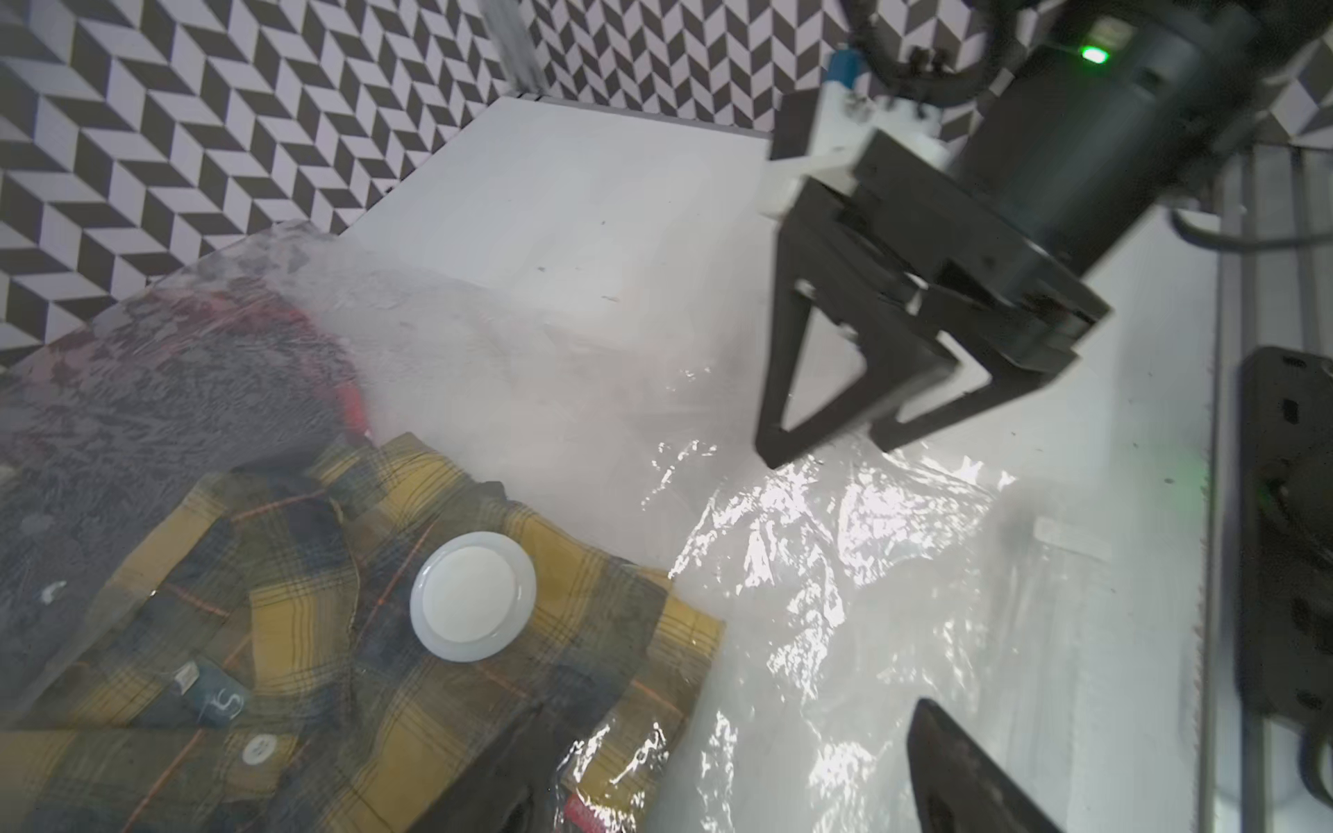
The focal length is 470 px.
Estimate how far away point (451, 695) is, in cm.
20.9
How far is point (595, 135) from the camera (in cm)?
46.7
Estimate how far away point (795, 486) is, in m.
0.254
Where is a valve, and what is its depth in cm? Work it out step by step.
Location: (473, 595)
Edges: (431, 555), (515, 639)
Size in pixels = sqrt((515 - 431)^2 + (639 - 555)^2) = 119 px
Actual size: about 5.7 cm
Depth = focal length * actual size / size in pixels = 470 * 5.7 / 119 = 22.5 cm
